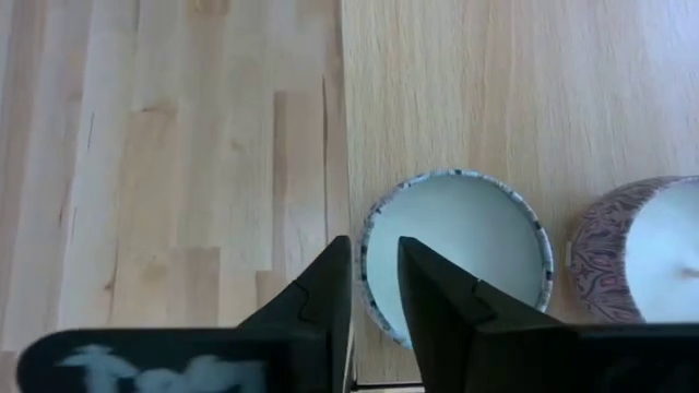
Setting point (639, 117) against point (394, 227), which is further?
point (639, 117)

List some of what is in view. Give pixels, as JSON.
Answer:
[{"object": "pink-patterned round cup", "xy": [640, 257]}]

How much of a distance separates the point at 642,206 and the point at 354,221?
0.097 metres

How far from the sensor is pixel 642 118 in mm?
150

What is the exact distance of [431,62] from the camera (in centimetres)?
15.8

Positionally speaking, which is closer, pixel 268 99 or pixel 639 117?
pixel 639 117

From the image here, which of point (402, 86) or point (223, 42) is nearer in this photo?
point (402, 86)

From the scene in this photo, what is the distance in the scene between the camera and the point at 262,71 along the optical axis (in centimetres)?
32.0

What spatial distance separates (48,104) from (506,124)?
0.383m

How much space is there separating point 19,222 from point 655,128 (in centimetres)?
44.3

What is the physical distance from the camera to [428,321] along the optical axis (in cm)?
7.9

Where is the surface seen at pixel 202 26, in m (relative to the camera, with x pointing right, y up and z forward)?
(-0.135, 0.157, 0.330)

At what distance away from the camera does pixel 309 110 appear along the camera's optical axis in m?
0.312

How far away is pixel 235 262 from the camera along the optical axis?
292 millimetres

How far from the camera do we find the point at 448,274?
80 millimetres

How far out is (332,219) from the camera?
0.967 feet

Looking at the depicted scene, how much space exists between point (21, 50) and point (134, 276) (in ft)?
0.798

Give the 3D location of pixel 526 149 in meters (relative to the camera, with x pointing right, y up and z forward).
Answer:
(0.075, 0.020, 0.149)
